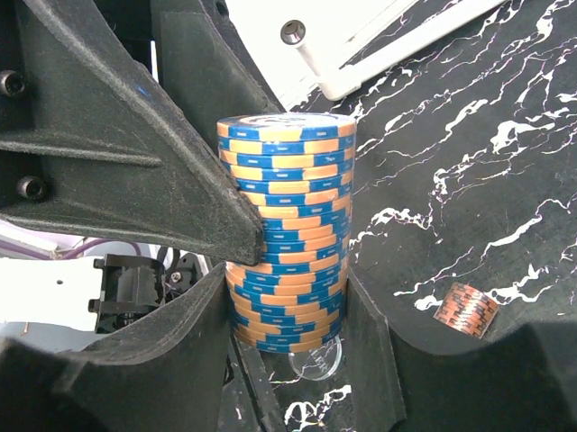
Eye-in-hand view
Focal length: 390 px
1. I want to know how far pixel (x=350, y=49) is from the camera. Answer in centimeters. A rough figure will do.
58 centimeters
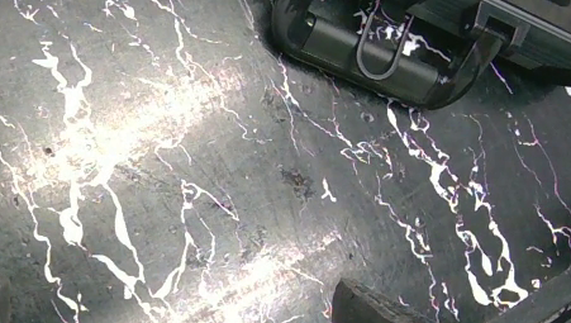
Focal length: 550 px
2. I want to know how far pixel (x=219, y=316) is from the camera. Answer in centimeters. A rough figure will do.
32 centimeters
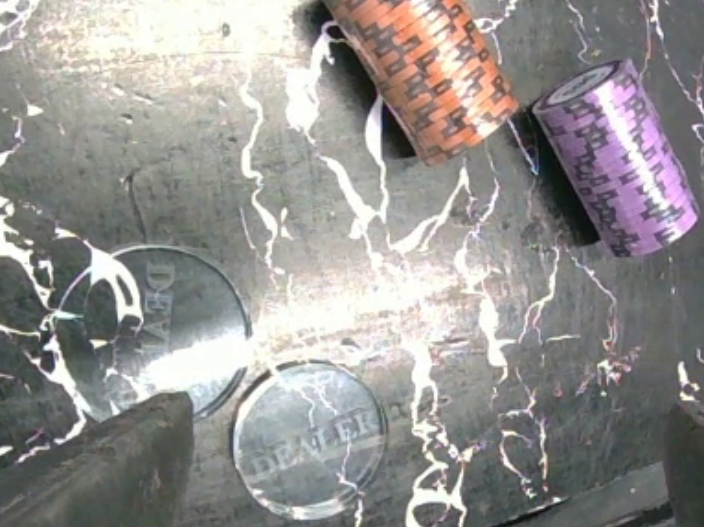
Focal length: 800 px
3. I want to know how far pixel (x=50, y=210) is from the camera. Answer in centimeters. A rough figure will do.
26 centimeters
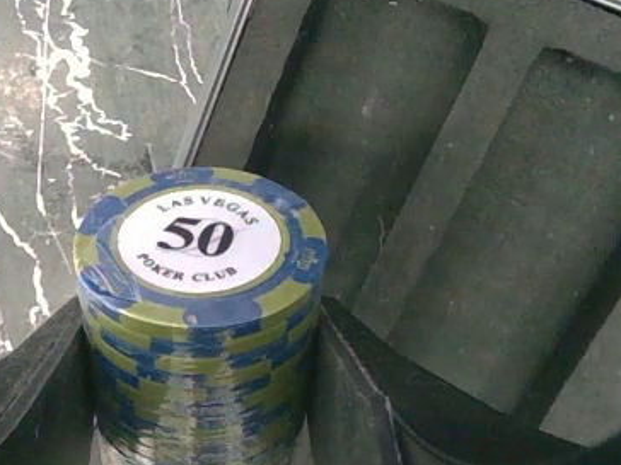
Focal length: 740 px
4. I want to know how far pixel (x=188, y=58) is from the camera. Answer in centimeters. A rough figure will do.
23 centimeters
